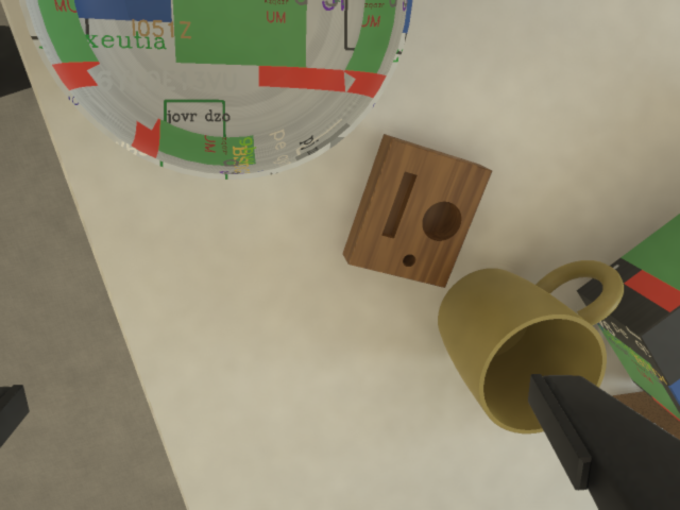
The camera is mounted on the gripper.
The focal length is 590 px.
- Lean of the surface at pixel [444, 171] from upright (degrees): 90°
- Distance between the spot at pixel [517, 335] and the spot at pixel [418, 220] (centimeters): 11.2cm
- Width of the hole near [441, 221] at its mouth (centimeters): 2.3cm
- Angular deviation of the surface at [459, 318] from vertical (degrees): 4°
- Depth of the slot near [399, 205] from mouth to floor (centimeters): 0.7cm
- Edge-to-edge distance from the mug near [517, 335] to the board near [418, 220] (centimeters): 1.0cm
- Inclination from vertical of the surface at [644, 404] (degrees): 0°
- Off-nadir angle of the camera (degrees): 24°
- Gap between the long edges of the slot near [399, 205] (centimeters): 0.7cm
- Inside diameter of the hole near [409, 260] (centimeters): 0.8cm
